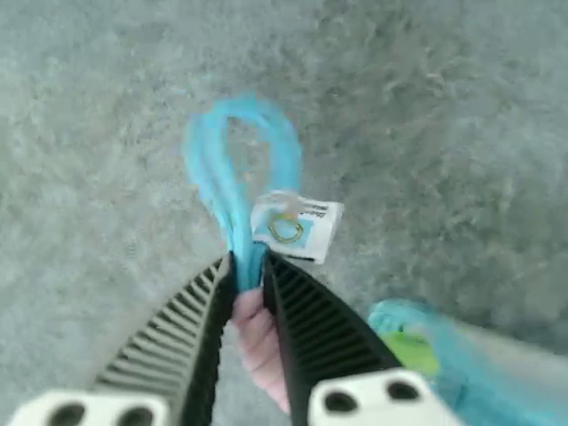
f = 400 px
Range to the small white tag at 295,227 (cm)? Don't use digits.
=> Fourteen centimetres
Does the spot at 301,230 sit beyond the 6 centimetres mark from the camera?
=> Yes
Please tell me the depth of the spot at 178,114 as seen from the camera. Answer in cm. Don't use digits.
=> Twenty centimetres
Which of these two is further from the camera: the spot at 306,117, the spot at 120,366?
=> The spot at 306,117
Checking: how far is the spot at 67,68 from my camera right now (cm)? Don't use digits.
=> Twenty centimetres
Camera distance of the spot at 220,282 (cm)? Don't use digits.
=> Eleven centimetres
